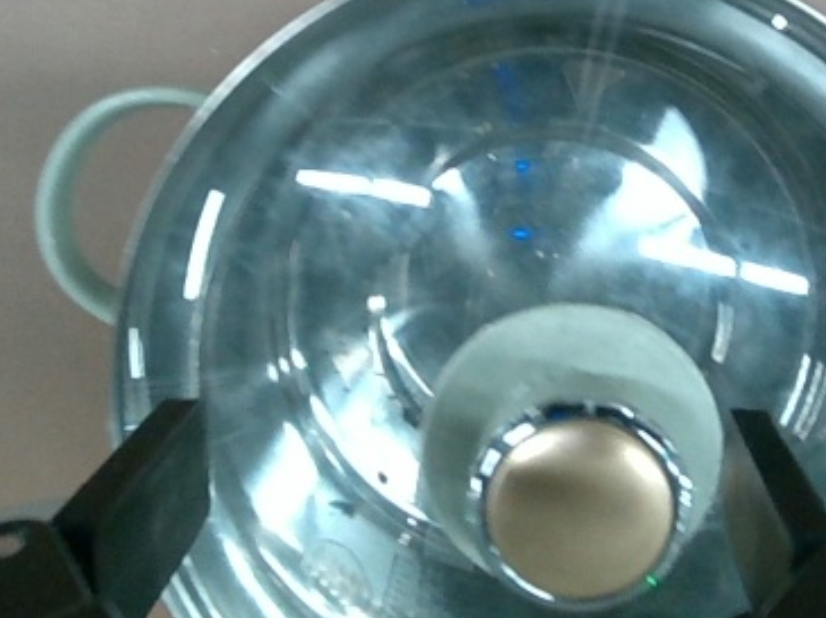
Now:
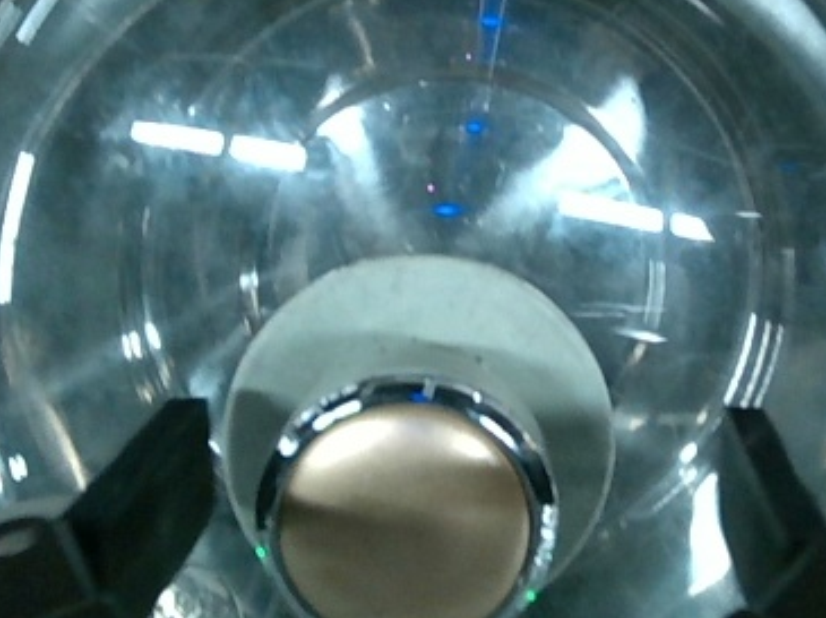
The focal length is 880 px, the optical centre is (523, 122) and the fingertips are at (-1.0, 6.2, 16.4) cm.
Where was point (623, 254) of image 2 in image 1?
[700, 294]
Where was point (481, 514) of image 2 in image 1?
[637, 502]
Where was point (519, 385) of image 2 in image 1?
[654, 407]
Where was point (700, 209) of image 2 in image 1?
[765, 258]
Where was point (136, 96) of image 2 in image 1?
[307, 150]
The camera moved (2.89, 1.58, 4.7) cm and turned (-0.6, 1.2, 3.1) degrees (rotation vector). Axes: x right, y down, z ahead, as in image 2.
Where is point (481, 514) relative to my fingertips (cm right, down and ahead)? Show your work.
In image 1: (637, 502)
Lens distortion: small
Corrected for the turn = (637, 502) rotated by (0.6, -1.2, -3.1) degrees = (638, 484)
Parallax in x = 638 - 481 = 157 px
Pixels from centre = 638 - 523 = 115 px
Depth = (focal length · move right - pixels from centre · move ahead) / parallax = (880 · 2.89 - 115 · 4.7) / 157 = (2543.2 - 540.5) / 157 = 2002.7 / 157 = 12.8 cm
Right of the camera = (x - centre x) · depth / focal length = (481 - 523) · 12.8 / 880 = -0.6 cm
Down from the camera = (y - centre y) · depth / focal length = (514 - 122) · 12.8 / 880 = 5.7 cm
From the fingertips = (right, down, depth) - fingertips = (-0.6, 5.7, 12.8) - (-1.0, 6.2, 16.4) = (0.4, -0.5, -3.6) cm
Would the fingertips close on that exact spot? maybe
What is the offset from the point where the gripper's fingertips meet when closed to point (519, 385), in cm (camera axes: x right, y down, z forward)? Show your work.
In image 1: (654, 407)
Lens distortion: small
Corrected for the turn = (654, 407) rotated by (0.6, -1.2, -3.1) degrees = (650, 389)
Parallax in x = 650 - 519 = 131 px
Pixels from centre = 650 - 523 = 127 px
Depth = (focal length · move right - pixels from centre · move ahead) / parallax = (880 · 2.89 - 127 · 4.7) / 131 = (2543.2 - 596.9) / 131 = 1946.3 / 131 = 14.9 cm
Right of the camera = (x - centre x) · depth / focal length = (519 - 523) · 14.9 / 880 = -0.1 cm
Down from the camera = (y - centre y) · depth / focal length = (385 - 122) · 14.9 / 880 = 4.5 cm
From the fingertips = (right, down, depth) - fingertips = (-0.1, 4.5, 14.9) - (-1.0, 6.2, 16.4) = (0.9, -1.7, -1.5) cm
Would the fingertips close on that exact spot? no
